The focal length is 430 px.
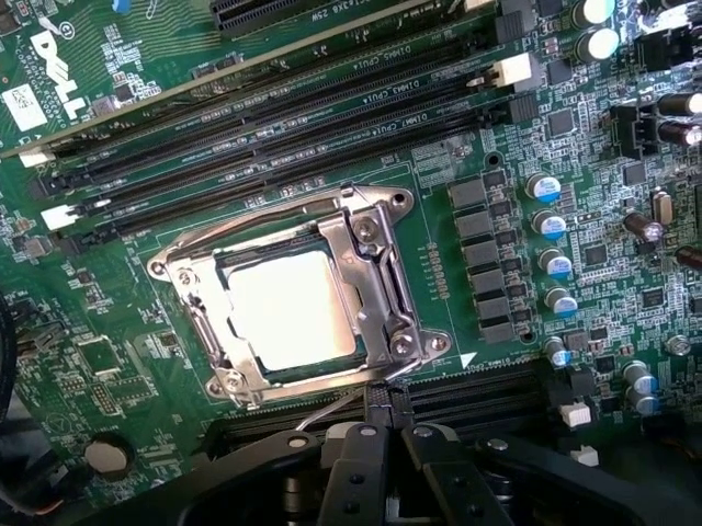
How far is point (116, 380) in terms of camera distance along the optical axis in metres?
0.19

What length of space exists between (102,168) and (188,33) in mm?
54

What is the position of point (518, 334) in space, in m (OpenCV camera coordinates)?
(0.061, 0.025, 0.158)

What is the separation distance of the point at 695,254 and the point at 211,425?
0.19 metres

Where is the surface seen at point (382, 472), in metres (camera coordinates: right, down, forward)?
(0.006, 0.041, 0.087)

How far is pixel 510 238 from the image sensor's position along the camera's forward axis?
14.5cm

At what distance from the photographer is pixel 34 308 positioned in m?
0.18

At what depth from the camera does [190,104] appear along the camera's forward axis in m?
0.13

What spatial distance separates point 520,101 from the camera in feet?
0.37

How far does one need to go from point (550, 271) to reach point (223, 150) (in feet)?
0.37

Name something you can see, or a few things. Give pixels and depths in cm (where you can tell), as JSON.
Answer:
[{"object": "green motherboard", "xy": [144, 122]}, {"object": "cpu", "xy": [291, 310], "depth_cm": 15.5}]

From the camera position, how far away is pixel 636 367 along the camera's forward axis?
155 millimetres

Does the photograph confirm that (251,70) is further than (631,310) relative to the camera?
No

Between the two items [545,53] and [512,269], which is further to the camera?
[512,269]

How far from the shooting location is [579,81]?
12.6cm

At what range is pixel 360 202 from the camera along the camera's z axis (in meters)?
0.14

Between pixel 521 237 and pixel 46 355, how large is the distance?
199 millimetres

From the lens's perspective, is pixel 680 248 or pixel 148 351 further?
pixel 148 351
